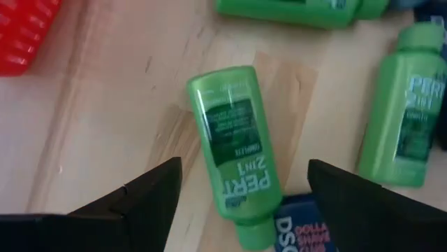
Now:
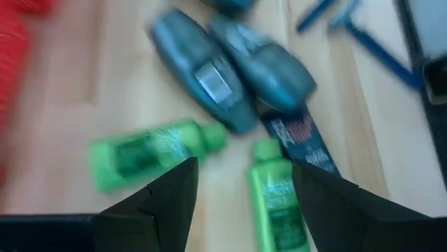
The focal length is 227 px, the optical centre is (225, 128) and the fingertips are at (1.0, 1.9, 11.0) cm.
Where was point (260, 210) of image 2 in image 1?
[389, 104]
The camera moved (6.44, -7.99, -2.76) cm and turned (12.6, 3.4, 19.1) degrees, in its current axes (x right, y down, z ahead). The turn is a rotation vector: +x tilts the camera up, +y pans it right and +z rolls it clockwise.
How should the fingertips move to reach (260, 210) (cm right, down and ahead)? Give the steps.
Match in image 1: (389, 104)
Lens distortion: small
With the camera's turn undone = (389, 104) rotated by (-12.6, -3.4, -19.1) degrees = (358, 106)
Parallax in y = 106 − 210 = -104 px
Pixels from centre = 106 − 128 = -22 px
Depth = (focal length × move down − pixels from centre × move ahead) ÷ parallax = (227 × (-7.99) − (-22) × (-2.76)) ÷ (-104) = (-1813.73 − 60.72) ÷ (-104) = -1874.45 ÷ (-104) = 18.0 cm
Right of the camera = (x − centre x) × depth ÷ focal length = (260 − 225) × 18.0 ÷ 227 = 2.8 cm
Down from the camera = (y − centre y) × depth ÷ focal length = (210 − 128) × 18.0 ÷ 227 = 6.5 cm
From the fingertips = (right, down, depth) − fingertips = (2.8, 6.5, 18.0) − (1.0, 1.9, 11.0) = (1.8, 4.6, 7.0) cm
Would the fingertips close on that exact spot? no
